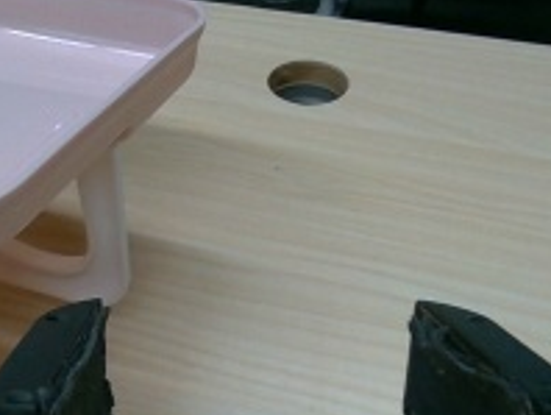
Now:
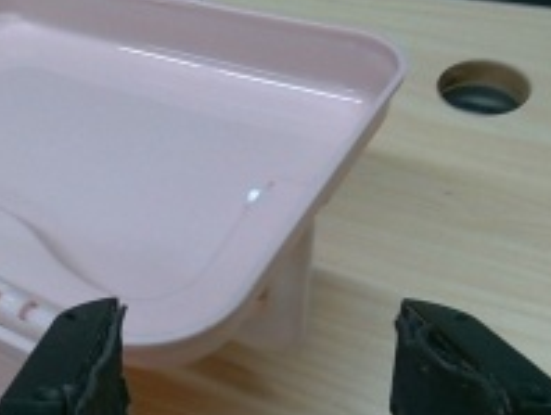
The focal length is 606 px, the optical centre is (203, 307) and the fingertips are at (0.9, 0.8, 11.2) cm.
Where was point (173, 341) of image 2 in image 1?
out of view
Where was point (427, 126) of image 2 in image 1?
[258, 114]
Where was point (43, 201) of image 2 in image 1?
out of view
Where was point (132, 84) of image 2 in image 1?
out of view
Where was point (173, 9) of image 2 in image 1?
out of view
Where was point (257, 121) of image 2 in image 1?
[75, 78]
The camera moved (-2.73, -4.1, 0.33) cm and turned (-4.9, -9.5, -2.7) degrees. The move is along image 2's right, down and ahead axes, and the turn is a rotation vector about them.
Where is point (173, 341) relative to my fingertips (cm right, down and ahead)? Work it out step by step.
Match in image 1: out of view, so can't triangulate
Depth ≈ 14.3 cm
Right of the camera = (x - centre x) × depth / focal length = (173 - 203) × 14.3 / 606 = -0.7 cm
Down from the camera = (y - centre y) × depth / focal length = (341 - 307) × 14.3 / 606 = 0.8 cm
Offset = (right, down, depth) - fingertips = (-0.7, 0.8, 14.3) - (0.9, 0.8, 11.2) = (-1.6, 0.0, 3.1) cm
Would the fingertips close on that exact spot? no
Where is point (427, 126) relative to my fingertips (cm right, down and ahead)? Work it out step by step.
Match in image 1: (258, 114)
Lens distortion: small
With the camera's turn undone = (258, 114) rotated by (4.9, 9.5, 2.7) degrees = (376, 53)
Parallax in y = 53 - 126 = -73 px
Pixels from centre = 53 - 307 = -254 px
Depth = (focal length × move down - pixels from centre × move ahead) / parallax = (606 × (-4.1) - (-254) × 0.33) / (-73) = (-2484.6 - (-83.82)) / (-73) = -2400.78 / (-73) = 32.9 cm
Right of the camera = (x - centre x) × depth / focal length = (427 - 203) × 32.9 / 606 = 12.2 cm
Down from the camera = (y - centre y) × depth / focal length = (126 - 307) × 32.9 / 606 = -9.8 cm
Offset = (right, down, depth) - fingertips = (12.2, -9.8, 32.9) - (0.9, 0.8, 11.2) = (11.3, -10.6, 21.7) cm
Would the fingertips close on that exact spot? no
